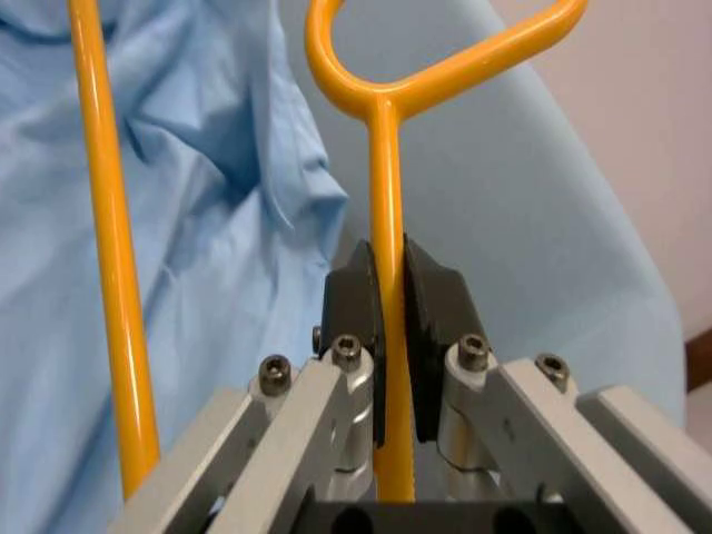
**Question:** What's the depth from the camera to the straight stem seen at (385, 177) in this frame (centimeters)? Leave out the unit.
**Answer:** 13.5

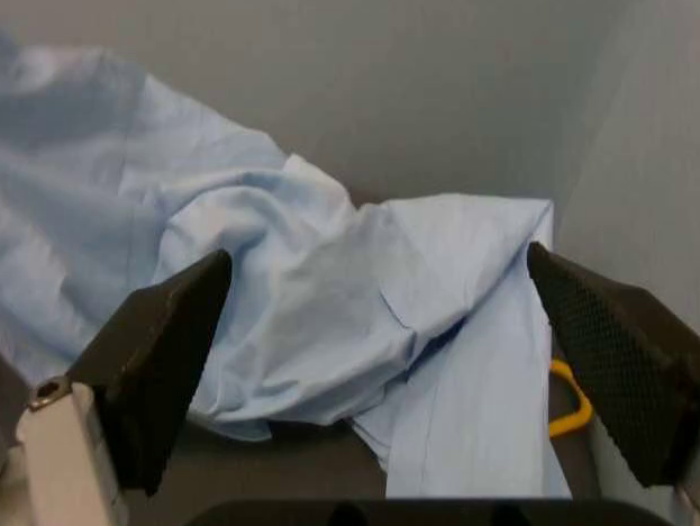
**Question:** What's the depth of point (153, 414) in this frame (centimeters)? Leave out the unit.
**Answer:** 7.9

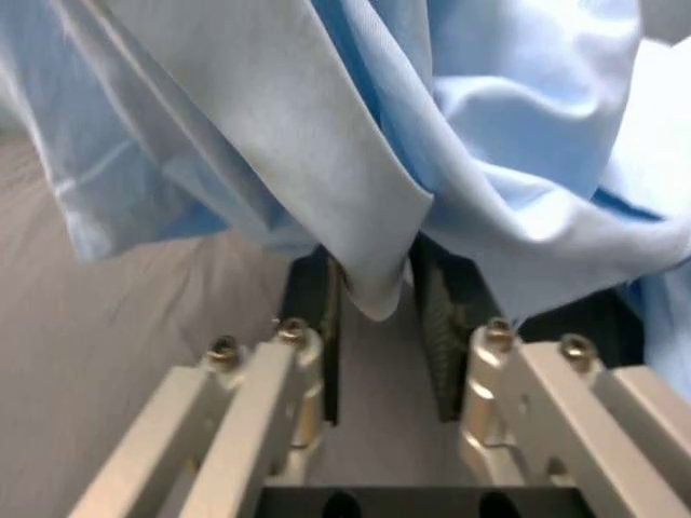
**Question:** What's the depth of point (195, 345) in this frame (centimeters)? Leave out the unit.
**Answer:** 32.8

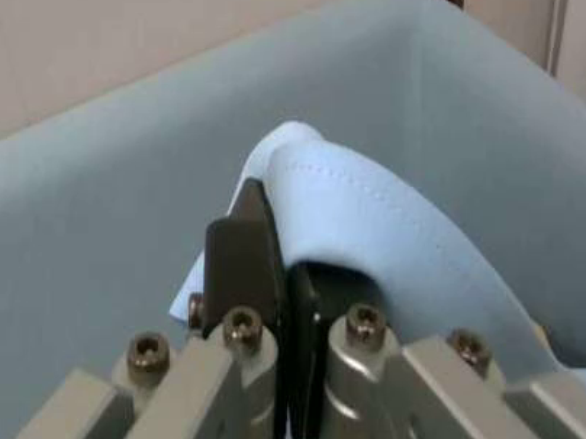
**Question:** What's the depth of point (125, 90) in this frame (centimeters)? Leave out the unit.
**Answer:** 61.3

